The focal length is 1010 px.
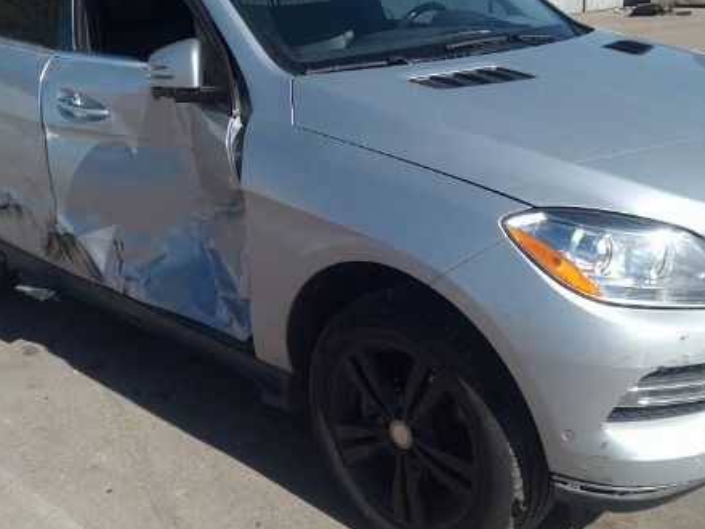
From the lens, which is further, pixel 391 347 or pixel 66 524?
pixel 66 524

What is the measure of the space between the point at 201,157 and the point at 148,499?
3.82 ft

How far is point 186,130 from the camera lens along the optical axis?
132 inches

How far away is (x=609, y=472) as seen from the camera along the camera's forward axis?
2.49 meters

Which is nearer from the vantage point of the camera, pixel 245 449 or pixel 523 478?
pixel 523 478

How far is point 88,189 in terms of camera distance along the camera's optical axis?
383 centimetres

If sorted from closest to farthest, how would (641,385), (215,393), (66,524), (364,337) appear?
(641,385) < (364,337) < (66,524) < (215,393)

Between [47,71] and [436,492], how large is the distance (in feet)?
7.47

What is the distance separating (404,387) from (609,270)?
75 cm

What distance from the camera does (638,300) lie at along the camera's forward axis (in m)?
2.41

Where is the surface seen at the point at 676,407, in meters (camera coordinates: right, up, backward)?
(0.79, -0.35, -2.48)

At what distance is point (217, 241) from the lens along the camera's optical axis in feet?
11.0

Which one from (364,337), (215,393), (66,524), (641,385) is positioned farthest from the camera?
(215,393)

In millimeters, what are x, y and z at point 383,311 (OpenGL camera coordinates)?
(85, -127, -2761)

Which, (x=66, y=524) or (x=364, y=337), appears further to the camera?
(x=66, y=524)

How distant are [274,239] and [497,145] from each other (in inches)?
30.4

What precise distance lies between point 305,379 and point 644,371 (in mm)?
1183

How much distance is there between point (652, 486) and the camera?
2.49 metres

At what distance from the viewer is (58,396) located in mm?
4253

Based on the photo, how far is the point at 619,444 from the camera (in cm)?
246

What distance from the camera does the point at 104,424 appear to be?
4.00 meters

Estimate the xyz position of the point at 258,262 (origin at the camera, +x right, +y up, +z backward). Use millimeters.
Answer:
(-289, 9, -3142)

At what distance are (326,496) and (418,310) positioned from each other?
1019 mm
